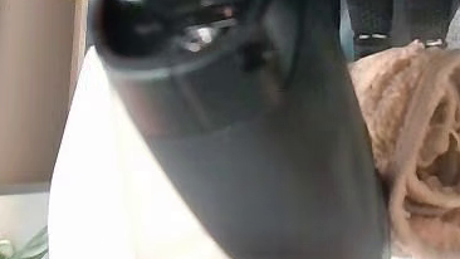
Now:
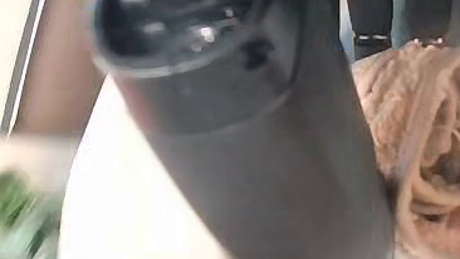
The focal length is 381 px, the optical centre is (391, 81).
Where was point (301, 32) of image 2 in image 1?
on the gripper
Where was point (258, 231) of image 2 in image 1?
on the gripper
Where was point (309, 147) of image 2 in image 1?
on the gripper
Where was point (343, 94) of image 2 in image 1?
on the gripper
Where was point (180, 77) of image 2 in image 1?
on the gripper
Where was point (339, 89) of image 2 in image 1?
on the gripper
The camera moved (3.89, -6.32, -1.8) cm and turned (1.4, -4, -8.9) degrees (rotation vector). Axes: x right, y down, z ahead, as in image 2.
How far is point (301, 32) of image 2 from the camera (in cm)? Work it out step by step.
Match in image 1: it moves with the camera, so can't triangulate
Depth by eye ≈ 6.0 cm
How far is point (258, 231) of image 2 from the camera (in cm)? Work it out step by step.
Match in image 1: it moves with the camera, so can't triangulate
Depth by eye ≈ 7.8 cm
